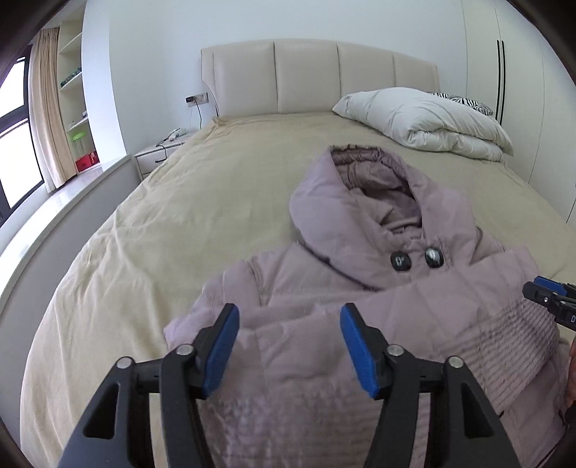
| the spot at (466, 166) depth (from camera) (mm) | 609 |
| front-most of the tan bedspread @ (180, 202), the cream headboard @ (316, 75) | tan bedspread |
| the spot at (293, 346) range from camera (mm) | 146 |
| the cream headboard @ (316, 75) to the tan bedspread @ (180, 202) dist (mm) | 1362 |
